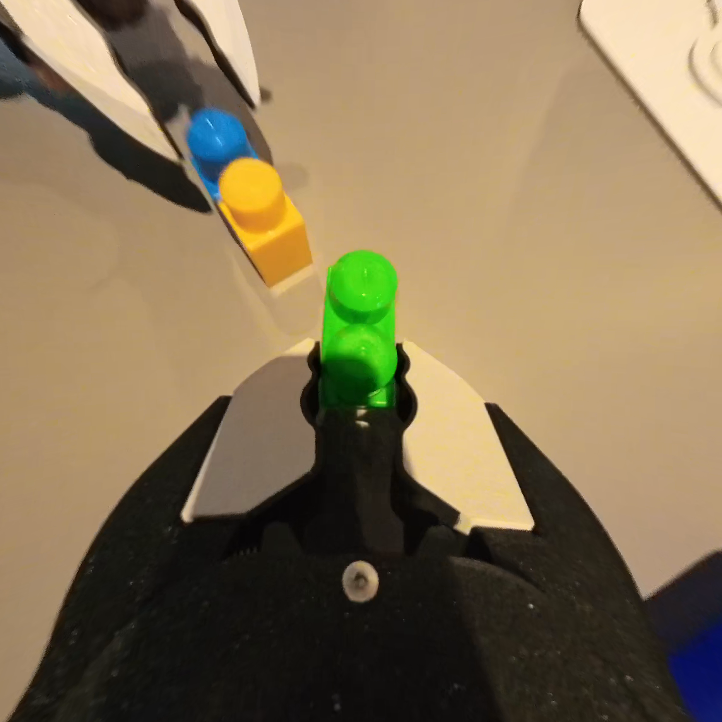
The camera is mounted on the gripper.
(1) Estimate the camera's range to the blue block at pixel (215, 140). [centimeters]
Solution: 14.0 centimeters
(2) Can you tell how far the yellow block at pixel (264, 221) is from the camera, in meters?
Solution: 0.143 meters
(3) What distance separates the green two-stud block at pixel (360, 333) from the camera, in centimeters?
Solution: 11.3 centimeters
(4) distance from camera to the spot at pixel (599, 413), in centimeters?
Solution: 17.3 centimeters
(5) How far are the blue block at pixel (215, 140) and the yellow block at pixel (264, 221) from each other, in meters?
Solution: 0.040 meters
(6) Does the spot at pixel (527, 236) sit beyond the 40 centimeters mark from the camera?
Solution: no
